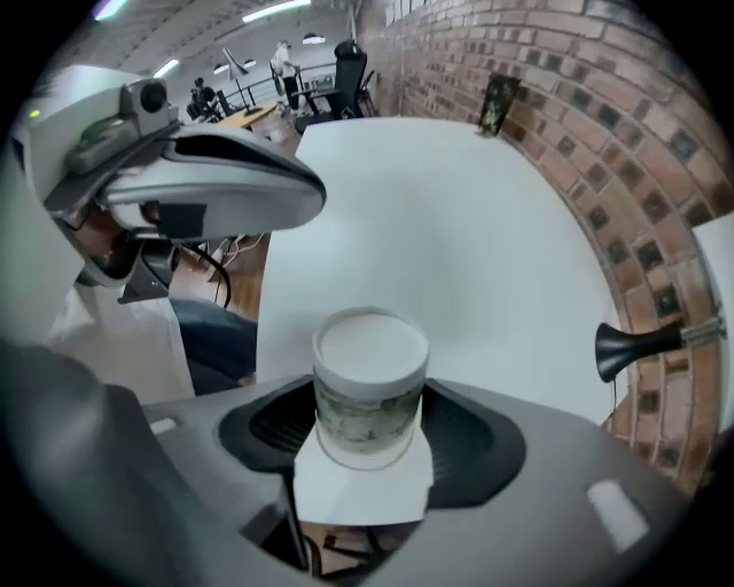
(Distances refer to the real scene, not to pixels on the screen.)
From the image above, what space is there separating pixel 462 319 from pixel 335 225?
19.8cm

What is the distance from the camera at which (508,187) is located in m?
0.253

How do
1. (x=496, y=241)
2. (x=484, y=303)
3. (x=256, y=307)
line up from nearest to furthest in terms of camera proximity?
(x=484, y=303), (x=496, y=241), (x=256, y=307)

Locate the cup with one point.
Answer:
(371, 377)

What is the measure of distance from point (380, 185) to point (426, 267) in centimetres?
16.3

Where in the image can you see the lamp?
[642,338]

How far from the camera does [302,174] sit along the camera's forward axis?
76 millimetres

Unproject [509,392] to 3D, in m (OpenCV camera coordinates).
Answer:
(0.153, 0.110, 0.140)

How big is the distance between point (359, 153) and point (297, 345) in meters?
0.368

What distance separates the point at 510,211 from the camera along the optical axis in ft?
0.751

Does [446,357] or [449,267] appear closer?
[446,357]

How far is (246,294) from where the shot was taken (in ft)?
3.675

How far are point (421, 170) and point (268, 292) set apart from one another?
31.9 centimetres

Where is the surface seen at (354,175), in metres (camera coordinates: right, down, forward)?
(-0.023, -0.200, 0.267)

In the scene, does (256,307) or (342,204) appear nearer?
(342,204)

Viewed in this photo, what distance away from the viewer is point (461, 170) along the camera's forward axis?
0.270m

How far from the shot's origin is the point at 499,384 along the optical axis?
145 mm

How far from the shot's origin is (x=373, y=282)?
192 mm

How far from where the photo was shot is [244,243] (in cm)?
127.5
